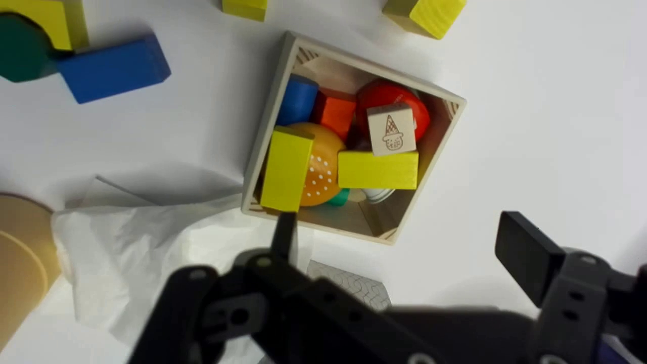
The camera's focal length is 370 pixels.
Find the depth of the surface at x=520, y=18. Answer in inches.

12.3 inches

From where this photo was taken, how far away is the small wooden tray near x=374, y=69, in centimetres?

25.2 centimetres

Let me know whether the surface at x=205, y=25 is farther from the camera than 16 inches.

no

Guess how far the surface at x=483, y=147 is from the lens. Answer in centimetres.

36.7 centimetres

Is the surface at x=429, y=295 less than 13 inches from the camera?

no

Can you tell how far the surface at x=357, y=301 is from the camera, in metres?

0.091 metres

